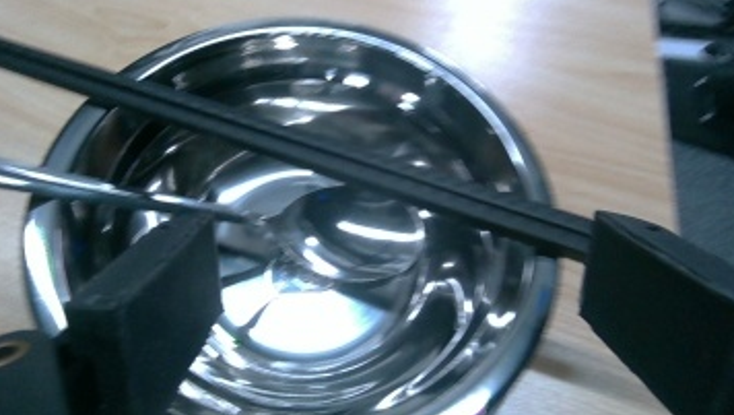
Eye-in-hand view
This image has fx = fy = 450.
* **the black stick located at (264,141) camera range:** 11.9 centimetres
* **the point at (640,304) camera range:** 7.7 centimetres
* **distance camera to the thin metal rod located at (79,180):** 11.1 centimetres
* **farther from viewpoint the point at (469,362) vs the point at (388,91):** the point at (388,91)
* **farther-by the steel bowl located at (320,318) vs the point at (168,273):** 7.5 centimetres
